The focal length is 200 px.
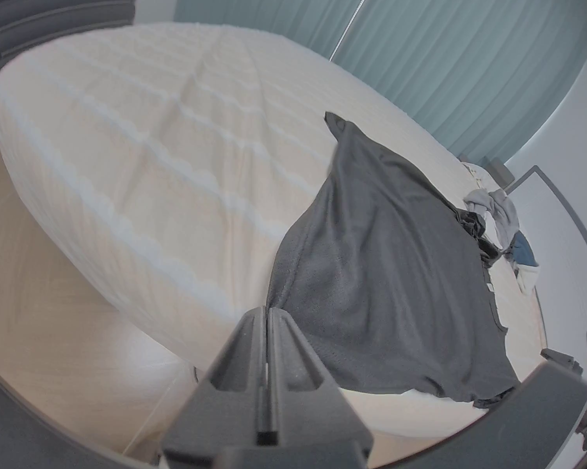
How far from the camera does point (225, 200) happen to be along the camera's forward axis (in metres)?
0.16

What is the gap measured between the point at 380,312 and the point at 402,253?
0.280 ft

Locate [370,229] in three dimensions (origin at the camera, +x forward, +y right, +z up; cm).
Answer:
(21.7, 8.4, 0.4)

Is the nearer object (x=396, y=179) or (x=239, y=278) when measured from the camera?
(x=239, y=278)

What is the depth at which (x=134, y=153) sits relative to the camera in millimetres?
135

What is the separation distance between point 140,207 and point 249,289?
0.10m

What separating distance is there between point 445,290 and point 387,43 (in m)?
1.65

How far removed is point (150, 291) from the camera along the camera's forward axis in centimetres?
12.1

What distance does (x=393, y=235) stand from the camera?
235 mm

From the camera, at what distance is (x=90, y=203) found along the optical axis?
107 millimetres

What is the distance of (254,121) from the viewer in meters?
0.23

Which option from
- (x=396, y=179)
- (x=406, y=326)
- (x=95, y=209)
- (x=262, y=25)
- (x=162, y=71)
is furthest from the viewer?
(x=262, y=25)

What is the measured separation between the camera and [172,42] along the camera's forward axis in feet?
0.88

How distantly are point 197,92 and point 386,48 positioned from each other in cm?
158.3

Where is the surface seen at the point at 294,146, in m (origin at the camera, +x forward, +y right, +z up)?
(0.246, 0.003, 0.114)

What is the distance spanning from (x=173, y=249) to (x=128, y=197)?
2.23 inches

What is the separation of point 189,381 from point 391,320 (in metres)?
0.46

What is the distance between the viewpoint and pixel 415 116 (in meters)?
1.30

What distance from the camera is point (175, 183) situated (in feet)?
0.48

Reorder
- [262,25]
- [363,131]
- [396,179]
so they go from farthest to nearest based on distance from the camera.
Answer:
1. [262,25]
2. [363,131]
3. [396,179]

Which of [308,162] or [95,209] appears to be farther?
[308,162]

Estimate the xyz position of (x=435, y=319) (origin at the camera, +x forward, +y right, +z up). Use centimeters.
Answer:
(20.4, 16.3, -9.9)
